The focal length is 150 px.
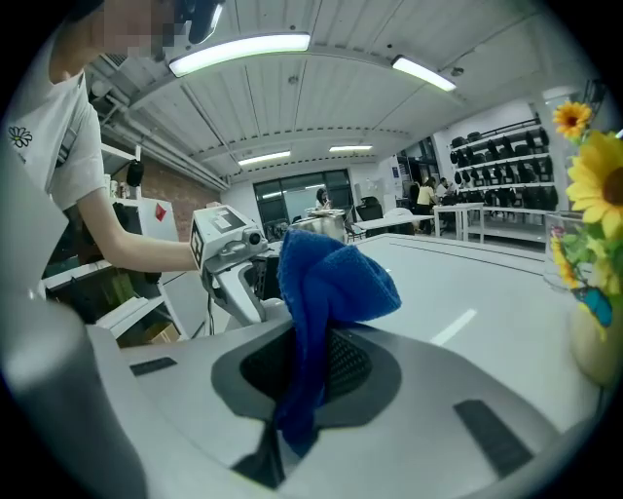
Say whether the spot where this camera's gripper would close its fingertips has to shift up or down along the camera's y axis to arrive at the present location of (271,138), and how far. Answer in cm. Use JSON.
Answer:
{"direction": "up", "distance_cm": 230.0}

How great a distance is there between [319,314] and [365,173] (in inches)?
210.93

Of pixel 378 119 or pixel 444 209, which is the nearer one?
pixel 444 209

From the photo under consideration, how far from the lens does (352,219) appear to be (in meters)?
5.10

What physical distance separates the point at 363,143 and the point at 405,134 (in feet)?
4.09

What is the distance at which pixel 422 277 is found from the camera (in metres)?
0.22

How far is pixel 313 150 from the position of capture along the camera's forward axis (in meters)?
3.70

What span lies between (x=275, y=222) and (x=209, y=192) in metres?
2.17

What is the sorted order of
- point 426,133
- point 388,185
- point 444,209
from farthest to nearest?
point 388,185
point 426,133
point 444,209

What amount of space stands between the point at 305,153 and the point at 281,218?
2.09 metres

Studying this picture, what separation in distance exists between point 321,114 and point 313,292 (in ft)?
10.88

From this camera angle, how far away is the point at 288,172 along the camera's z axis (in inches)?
169.01

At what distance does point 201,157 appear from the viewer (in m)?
2.38

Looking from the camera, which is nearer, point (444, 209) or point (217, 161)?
point (444, 209)

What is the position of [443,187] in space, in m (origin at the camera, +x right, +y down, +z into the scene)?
(3.757, -1.676, 3.207)

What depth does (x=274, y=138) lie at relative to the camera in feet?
8.62

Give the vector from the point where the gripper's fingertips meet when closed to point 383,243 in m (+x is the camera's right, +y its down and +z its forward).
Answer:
(0.258, -0.063, 0.385)

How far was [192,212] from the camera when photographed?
2555 millimetres

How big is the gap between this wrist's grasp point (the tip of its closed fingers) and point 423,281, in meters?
0.22

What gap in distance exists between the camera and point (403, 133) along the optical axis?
303.6 cm

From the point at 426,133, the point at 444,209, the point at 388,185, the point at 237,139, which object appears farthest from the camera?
the point at 388,185

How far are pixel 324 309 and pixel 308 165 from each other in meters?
4.99

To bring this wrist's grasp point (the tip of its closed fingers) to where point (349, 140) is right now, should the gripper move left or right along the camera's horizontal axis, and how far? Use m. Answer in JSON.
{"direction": "right", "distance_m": 1.003}

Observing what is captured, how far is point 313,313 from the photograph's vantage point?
0.297 feet

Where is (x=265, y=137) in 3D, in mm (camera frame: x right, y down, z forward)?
(-985, -2263, 2587)

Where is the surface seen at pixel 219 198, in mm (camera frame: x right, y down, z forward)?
(-2988, -1536, 4145)

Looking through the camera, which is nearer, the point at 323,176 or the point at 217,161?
the point at 217,161
